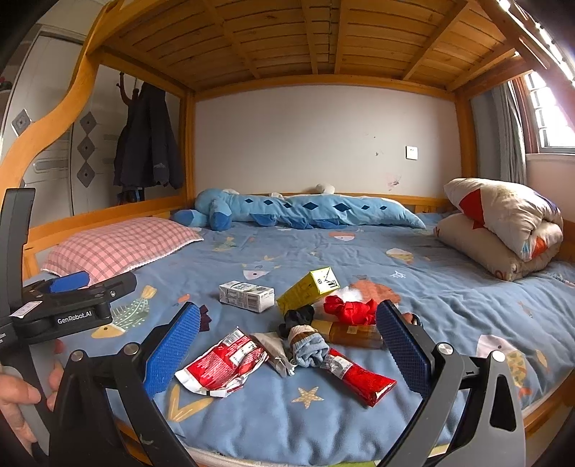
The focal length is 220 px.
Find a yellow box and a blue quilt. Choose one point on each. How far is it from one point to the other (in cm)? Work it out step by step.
Yellow box: pixel (318, 282), depth ≈ 33.0 cm
Blue quilt: pixel (262, 427), depth ≈ 18.9 cm
Difference in the image plane ≈ 17.2 cm
Depth difference = 33.0 - 18.9 = 14.1 cm
Distance = √(difference in the image plane² + depth difference²) = √(17.2² + 14.1²) = 22.2 cm
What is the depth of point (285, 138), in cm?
135.1
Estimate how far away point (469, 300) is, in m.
0.364
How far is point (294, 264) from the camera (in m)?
0.704
